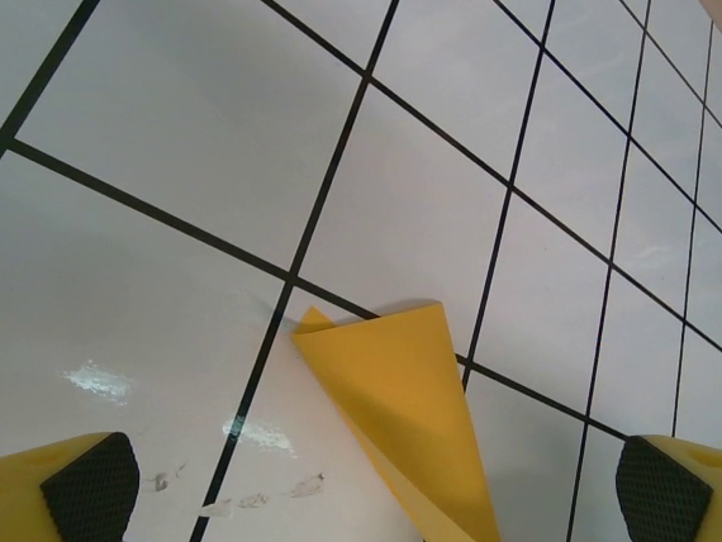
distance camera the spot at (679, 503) 7.5 cm
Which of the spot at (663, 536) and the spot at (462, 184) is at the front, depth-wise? the spot at (663, 536)
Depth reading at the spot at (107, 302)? 15.7 cm
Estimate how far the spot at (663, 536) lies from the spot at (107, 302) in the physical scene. 15.4 cm
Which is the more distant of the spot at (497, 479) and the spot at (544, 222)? the spot at (544, 222)
